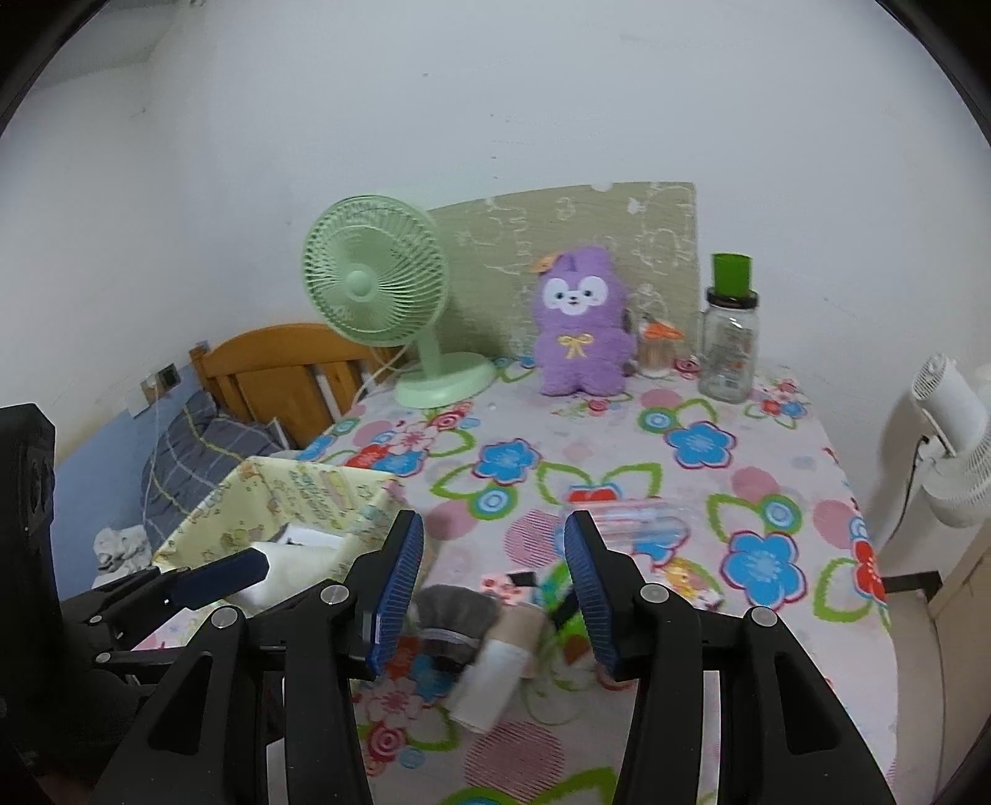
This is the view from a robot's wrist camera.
Which side edge of the image is the green desk fan not nearer to than the purple plush toy, right or left?
Answer:
right
If this photo were rotated a quarter turn clockwise, would the green desk fan end up below or above the purple plush toy?
Answer:
above
